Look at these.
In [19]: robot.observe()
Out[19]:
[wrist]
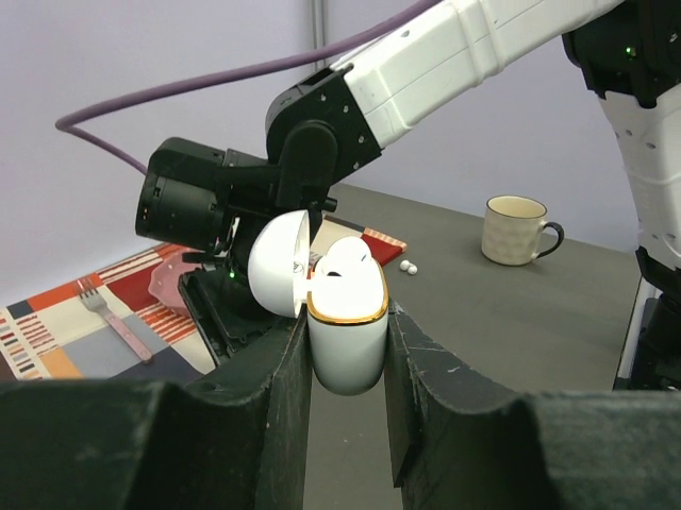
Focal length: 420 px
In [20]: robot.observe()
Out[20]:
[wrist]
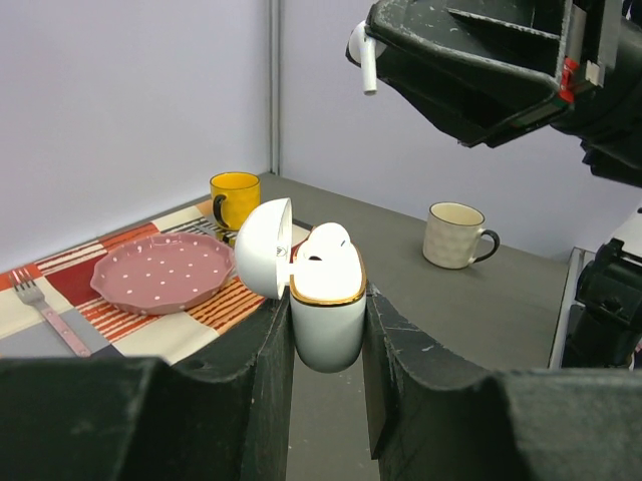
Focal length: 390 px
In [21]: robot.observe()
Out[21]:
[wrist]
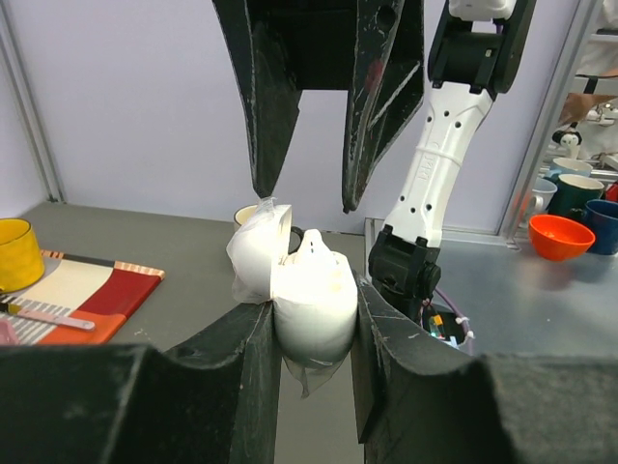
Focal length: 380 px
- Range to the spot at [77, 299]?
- 56.0 centimetres
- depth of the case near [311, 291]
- 10.2 centimetres
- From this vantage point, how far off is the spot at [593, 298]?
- 63.6 centimetres
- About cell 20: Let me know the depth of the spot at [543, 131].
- 68.7 centimetres
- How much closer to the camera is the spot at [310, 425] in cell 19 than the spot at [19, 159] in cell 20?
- 16.9 centimetres
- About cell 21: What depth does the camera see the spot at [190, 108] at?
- 75.4 centimetres
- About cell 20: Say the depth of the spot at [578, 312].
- 55.4 centimetres
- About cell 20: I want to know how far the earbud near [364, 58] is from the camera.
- 15.5 centimetres
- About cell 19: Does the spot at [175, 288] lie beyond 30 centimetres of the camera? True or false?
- true
